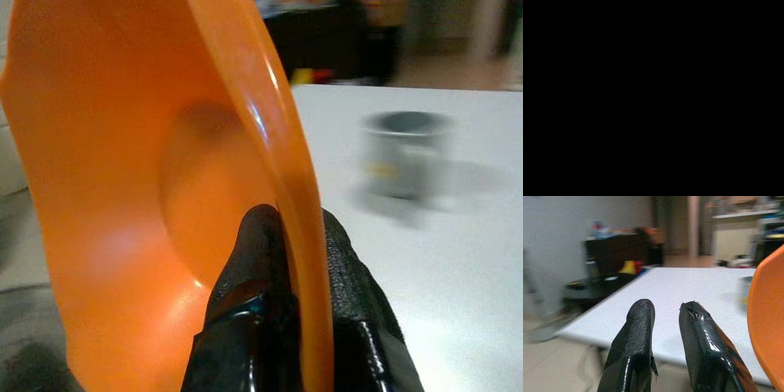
farther object (the spot at (751, 331) | the spot at (638, 331))	the spot at (751, 331)
point-to-point distance the spot at (706, 337)–the spot at (638, 331)	1.1 in
the spot at (578, 322) distance from viewpoint	21.2 in
sensor-to-spot at (647, 308) distance	3.0 in
